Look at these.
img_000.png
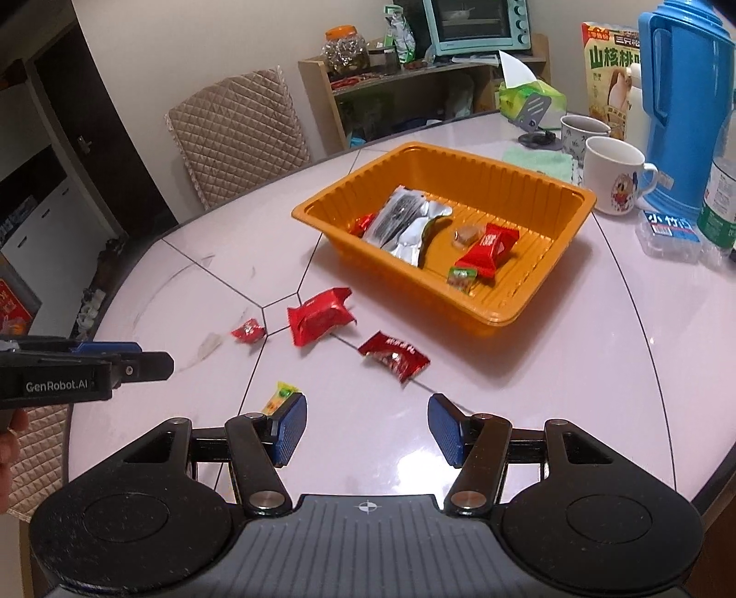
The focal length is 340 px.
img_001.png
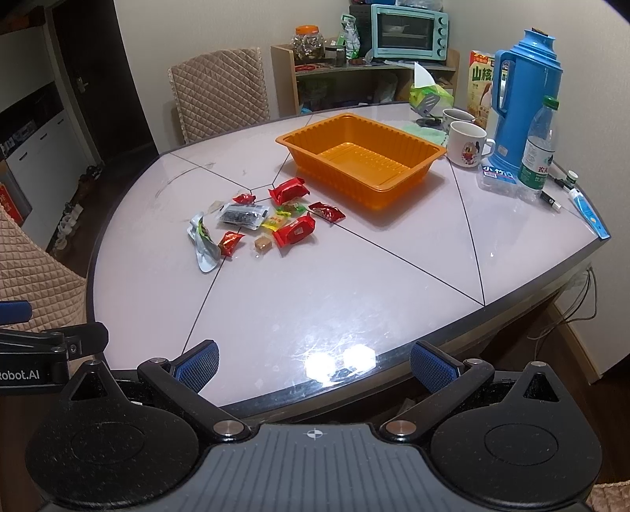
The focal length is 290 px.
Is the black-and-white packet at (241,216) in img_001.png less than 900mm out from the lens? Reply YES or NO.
YES
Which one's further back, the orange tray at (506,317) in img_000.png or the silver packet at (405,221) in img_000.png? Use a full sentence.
Between the orange tray at (506,317) in img_000.png and the silver packet at (405,221) in img_000.png, the object deeper in the scene is the silver packet.
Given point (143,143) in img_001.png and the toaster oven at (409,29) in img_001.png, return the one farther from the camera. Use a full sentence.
Of the two, point (143,143) in img_001.png and the toaster oven at (409,29) in img_001.png, the farther is point (143,143) in img_001.png.
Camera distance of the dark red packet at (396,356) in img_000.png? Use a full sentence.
The camera's distance to the dark red packet at (396,356) in img_000.png comes out to 284mm.
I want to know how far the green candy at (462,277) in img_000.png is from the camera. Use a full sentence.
The green candy at (462,277) in img_000.png sits 321mm from the camera.
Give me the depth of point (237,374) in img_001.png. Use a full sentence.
The estimated depth of point (237,374) in img_001.png from the camera is 320mm.
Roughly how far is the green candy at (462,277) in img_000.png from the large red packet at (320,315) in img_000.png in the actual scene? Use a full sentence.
The 3D distance between the green candy at (462,277) in img_000.png and the large red packet at (320,315) in img_000.png comes to 140mm.
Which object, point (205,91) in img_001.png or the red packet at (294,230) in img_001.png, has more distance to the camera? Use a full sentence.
Looking at point (205,91) in img_001.png and the red packet at (294,230) in img_001.png, the one further back is point (205,91) in img_001.png.
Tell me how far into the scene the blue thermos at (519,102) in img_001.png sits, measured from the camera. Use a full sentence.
From where the picture was taken, the blue thermos at (519,102) in img_001.png is about 423mm away.
